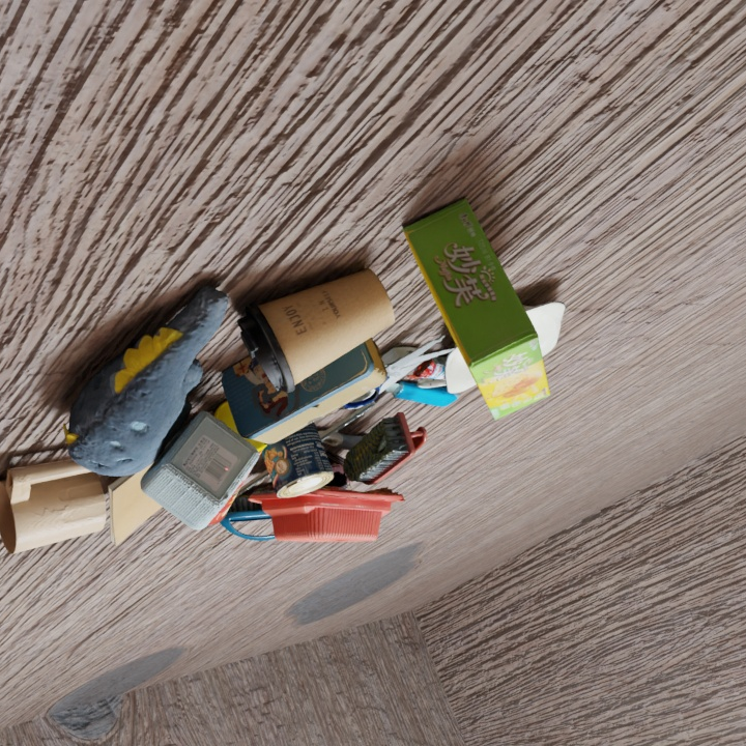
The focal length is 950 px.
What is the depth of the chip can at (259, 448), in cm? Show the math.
Edge pixels: (227, 400), (221, 521)
True size across the view ≈ 15.0 cm
Size in pixels = √((227 − 221)² + (521 − 400)²) = 121 px
Depth = focal length × true size ÷ size in pixels = 950 × 15.0 ÷ 121 = 117.8 cm
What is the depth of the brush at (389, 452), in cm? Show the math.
Edge pixels: (354, 481), (419, 427)
True size across the view ≈ 11.7 cm
Size in pixels = √((419 − 354)² + (481 − 427)²) = 85 px
Depth = focal length × true size ÷ size in pixels = 950 × 11.7 ÷ 85 = 130.8 cm
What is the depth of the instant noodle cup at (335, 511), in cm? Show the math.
Edge pixels: (249, 498), (403, 498)
True size across the view ≈ 22.2 cm
Size in pixels = 403 − 249 = 154 px
Depth = focal length × true size ÷ size in pixels = 950 × 22.2 ÷ 154 = 136.9 cm
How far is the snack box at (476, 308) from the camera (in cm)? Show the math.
Edge pixels: (432, 211), (529, 405)
True size across the view ≈ 21.5 cm
Size in pixels = √((529 − 432)² + (405 − 211)²) = 217 px
Depth = focal length × true size ÷ size in pixels = 950 × 21.5 ÷ 217 = 94.1 cm
